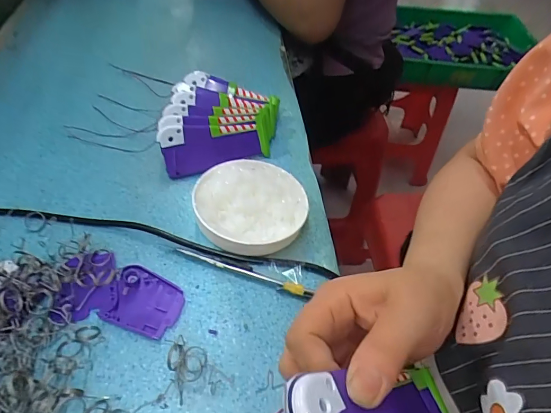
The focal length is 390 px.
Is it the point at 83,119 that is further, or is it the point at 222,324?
the point at 83,119

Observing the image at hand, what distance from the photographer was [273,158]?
0.442 meters

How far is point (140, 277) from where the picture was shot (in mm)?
322

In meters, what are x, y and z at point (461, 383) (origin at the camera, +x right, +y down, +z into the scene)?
(0.115, 0.110, 0.250)

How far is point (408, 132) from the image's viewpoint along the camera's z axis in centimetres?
177.5

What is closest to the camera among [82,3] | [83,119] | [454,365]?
[454,365]

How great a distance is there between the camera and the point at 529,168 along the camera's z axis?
0.260m

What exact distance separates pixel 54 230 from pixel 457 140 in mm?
1393

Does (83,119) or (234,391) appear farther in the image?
(83,119)

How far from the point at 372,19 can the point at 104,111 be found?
0.504 m

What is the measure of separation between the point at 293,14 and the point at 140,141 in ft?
1.461

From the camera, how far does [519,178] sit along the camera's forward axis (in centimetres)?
26.7

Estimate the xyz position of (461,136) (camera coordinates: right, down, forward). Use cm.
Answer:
(65.0, -24.5, 141.5)

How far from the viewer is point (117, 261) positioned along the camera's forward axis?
1.096 feet

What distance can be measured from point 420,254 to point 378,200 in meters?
0.566

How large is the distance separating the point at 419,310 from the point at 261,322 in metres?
0.144

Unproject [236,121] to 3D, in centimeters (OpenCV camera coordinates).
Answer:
(-4.4, -9.5, 43.0)

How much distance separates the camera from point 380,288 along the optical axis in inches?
9.14

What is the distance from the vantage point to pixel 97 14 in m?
0.705

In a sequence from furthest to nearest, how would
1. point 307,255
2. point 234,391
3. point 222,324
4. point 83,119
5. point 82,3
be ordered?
1. point 82,3
2. point 83,119
3. point 307,255
4. point 222,324
5. point 234,391

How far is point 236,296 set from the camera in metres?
0.324

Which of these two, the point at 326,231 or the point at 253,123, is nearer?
the point at 326,231

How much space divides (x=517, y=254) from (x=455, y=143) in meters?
1.320
